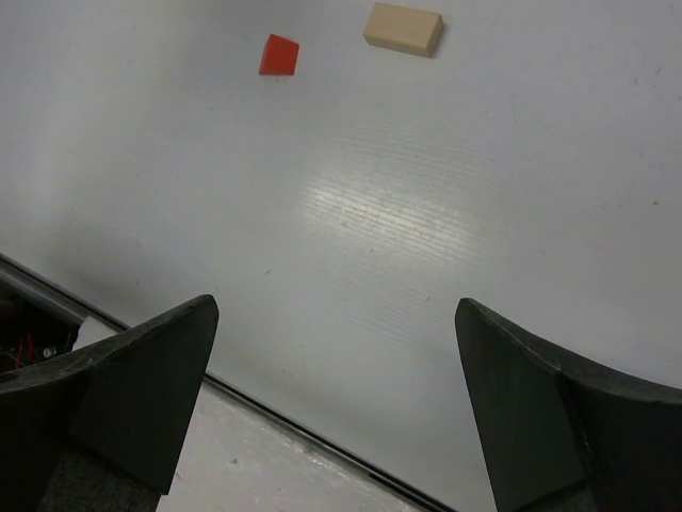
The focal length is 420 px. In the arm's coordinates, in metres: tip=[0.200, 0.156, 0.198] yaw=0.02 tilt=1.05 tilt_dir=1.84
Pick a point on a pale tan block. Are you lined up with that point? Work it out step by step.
Pale tan block: at (401, 29)
Spot straight below the gripper: (440, 305)
Offset right in the image ≈ -0.022 m
Offset up in the image ≈ 0.215 m
Image right, in the arm's axes = (cos(yaw), sin(yaw)) = (cos(0.02), sin(0.02)) = (1.000, 0.020)
Image up, in the arm's axes = (-sin(yaw), cos(yaw)) = (-0.020, 1.000)
Move = offset right × image right + offset up × image up = -0.022 × (1.000, 0.020) + 0.215 × (-0.020, 1.000) = (-0.026, 0.215) m
Goal = tip + move = (0.200, 0.156) + (-0.026, 0.215) = (0.174, 0.371) m
Length of the move = √((-0.026)² + 0.215²) = 0.217 m
Lined up (within 0.02 m)? 0.217 ≥ 0.02, so no
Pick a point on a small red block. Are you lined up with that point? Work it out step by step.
Small red block: at (280, 52)
Spot straight below the gripper: (440, 305)
Offset right in the image ≈ -0.137 m
Offset up in the image ≈ 0.228 m
Image right, in the arm's axes = (cos(yaw), sin(yaw)) = (cos(0.02), sin(0.02)) = (1.000, 0.020)
Image up, in the arm's axes = (-sin(yaw), cos(yaw)) = (-0.020, 1.000)
Move = offset right × image right + offset up × image up = -0.137 × (1.000, 0.020) + 0.228 × (-0.020, 1.000) = (-0.142, 0.225) m
Goal = tip + move = (0.200, 0.156) + (-0.142, 0.225) = (0.058, 0.381) m
Length of the move = √((-0.142)² + 0.225²) = 0.266 m
Lined up (within 0.02 m)? 0.266 ≥ 0.02, so no
